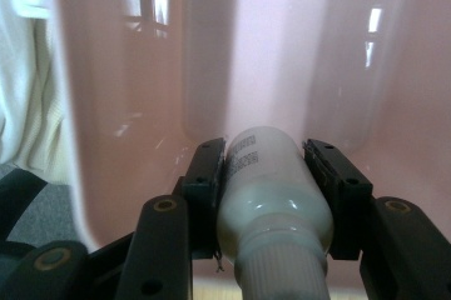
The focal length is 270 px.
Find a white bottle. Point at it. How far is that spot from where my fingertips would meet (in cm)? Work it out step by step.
Where the fingertips would meet: pixel (259, 165), depth ≈ 11.2 cm
White bottle: pixel (276, 225), depth ≈ 6.5 cm
Forward = object depth - fingertip depth = 6.5 - 11.2 = -4.7 cm
Right of the fingertips ≈ 0.0 cm
Down from the fingertips ≈ 1.2 cm
Distance = sqrt(forward^2 + right^2 + down^2) = sqrt((-4.7)^2 + 0.0^2 + 1.2^2) = 4.9 cm
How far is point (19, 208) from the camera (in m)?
0.367
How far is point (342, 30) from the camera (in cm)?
17.9
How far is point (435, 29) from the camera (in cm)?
16.8
